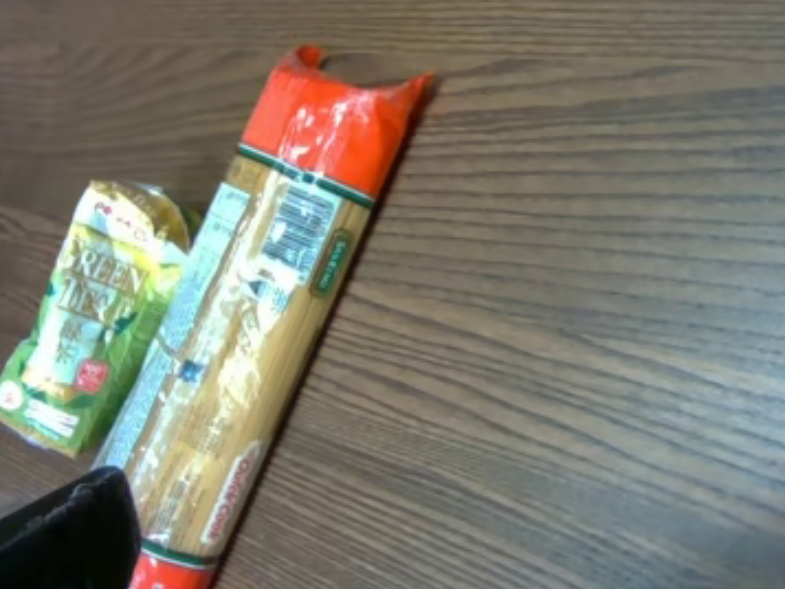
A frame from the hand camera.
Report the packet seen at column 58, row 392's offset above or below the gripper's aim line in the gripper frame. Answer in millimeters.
135 mm down.

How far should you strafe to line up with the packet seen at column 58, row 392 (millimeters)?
205 mm left.

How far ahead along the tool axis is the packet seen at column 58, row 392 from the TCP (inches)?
Approx. 8.3 in.

